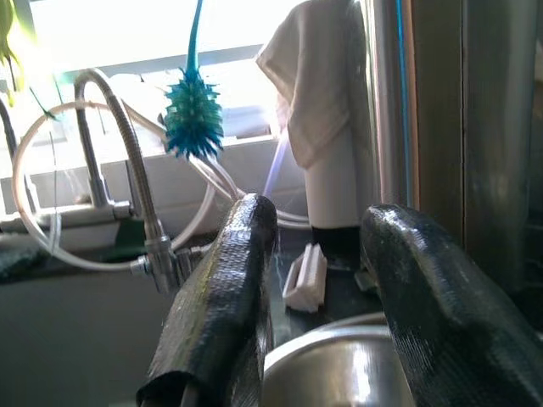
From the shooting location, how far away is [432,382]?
0.204ft

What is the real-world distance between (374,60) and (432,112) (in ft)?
0.176

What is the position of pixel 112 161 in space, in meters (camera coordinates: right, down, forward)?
(-0.214, -0.052, 0.463)

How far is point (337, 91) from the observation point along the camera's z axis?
1.056 ft

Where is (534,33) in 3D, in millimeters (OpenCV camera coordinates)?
(163, -102, 207)

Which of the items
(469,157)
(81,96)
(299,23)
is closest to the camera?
(469,157)

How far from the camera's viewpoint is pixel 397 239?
7.6 cm

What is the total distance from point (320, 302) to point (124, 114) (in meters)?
0.257

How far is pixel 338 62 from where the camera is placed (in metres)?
0.314

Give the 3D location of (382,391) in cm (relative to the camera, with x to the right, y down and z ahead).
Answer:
(5.2, 8.8, 15.5)

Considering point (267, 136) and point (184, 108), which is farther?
point (267, 136)

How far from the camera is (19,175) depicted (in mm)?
441

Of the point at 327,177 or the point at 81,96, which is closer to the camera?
the point at 327,177

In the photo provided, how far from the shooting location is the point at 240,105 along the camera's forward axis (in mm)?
552

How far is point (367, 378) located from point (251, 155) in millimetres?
353

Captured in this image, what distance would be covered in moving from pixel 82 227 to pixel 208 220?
171 mm

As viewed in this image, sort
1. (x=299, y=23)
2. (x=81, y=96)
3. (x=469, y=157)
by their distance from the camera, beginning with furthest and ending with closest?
(x=81, y=96) → (x=299, y=23) → (x=469, y=157)

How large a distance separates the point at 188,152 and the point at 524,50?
0.273m

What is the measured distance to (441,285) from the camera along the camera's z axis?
6.0 centimetres

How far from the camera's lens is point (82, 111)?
432 mm

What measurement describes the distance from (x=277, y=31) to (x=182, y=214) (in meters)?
0.277

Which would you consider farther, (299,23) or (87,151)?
(87,151)

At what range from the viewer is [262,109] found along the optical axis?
55.4 centimetres
